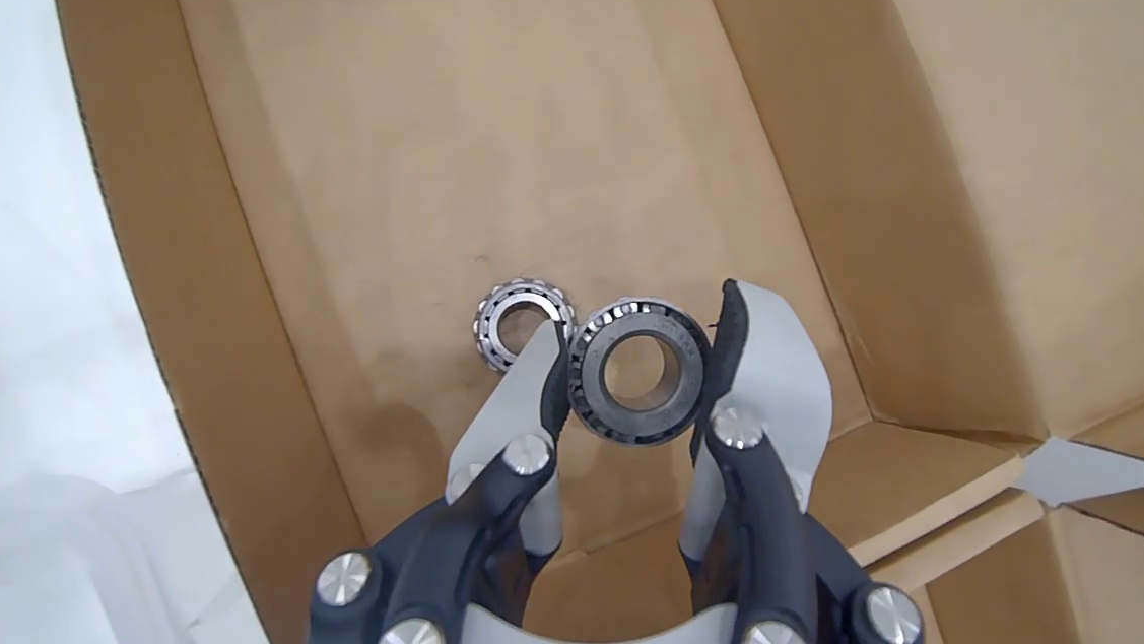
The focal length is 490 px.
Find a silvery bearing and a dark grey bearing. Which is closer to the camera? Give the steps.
Silvery bearing: pixel (489, 316), depth ≈ 16.8 cm
Dark grey bearing: pixel (642, 422), depth ≈ 12.0 cm
Depths: 12.0 < 16.8
Answer: dark grey bearing
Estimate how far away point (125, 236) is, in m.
0.112
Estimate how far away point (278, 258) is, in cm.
17.0
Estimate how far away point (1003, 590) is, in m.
0.150
